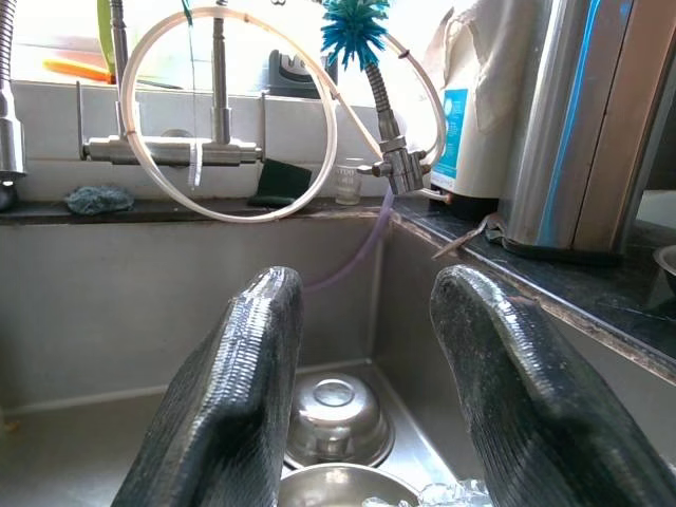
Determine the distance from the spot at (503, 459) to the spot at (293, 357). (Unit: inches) Around 1.7in.
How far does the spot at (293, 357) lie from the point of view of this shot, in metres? Maybe 0.089m.
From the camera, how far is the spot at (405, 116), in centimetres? That's 56.6cm.
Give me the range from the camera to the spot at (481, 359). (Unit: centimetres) It's about 7.5cm away.
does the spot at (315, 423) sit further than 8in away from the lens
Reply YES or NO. YES
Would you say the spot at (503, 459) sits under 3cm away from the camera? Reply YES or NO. NO
